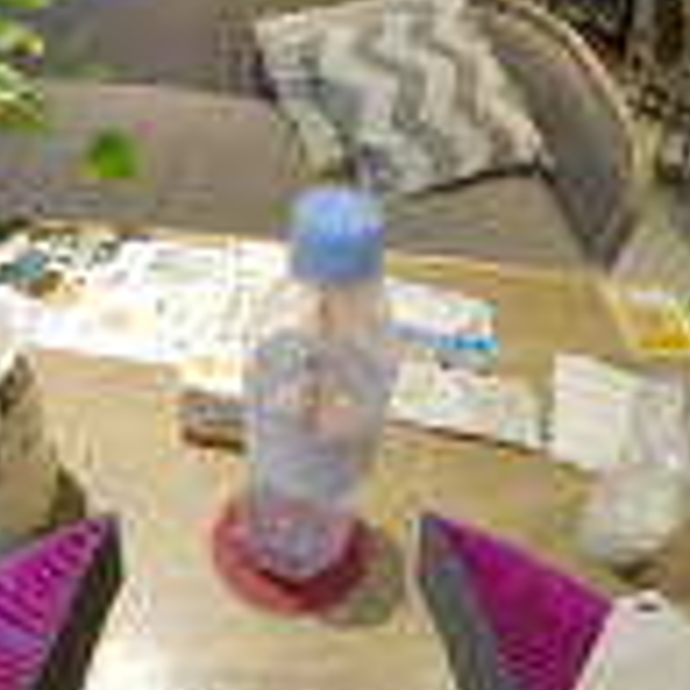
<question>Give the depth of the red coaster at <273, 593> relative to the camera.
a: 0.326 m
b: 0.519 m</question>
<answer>a: 0.326 m</answer>
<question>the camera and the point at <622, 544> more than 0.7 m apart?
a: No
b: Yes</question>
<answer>a: No</answer>
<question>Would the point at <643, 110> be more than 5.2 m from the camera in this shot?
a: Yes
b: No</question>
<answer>b: No</answer>
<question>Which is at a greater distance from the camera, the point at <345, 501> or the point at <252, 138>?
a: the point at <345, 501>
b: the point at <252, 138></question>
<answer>b: the point at <252, 138></answer>
